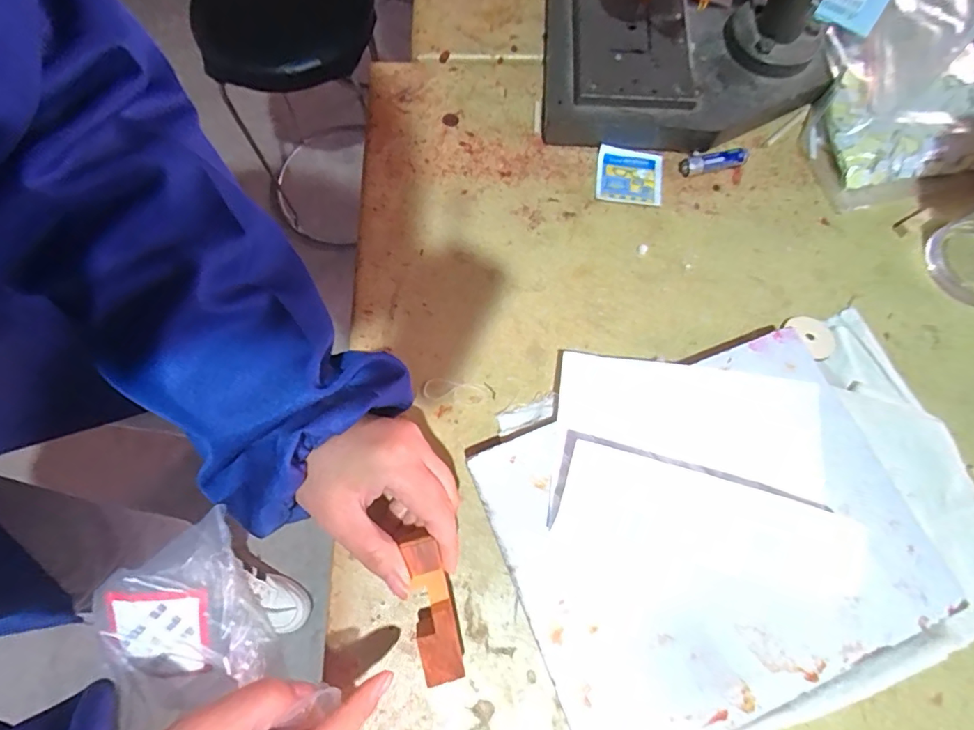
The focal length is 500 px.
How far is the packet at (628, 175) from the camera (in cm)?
38.9
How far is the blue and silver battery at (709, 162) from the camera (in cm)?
38.8
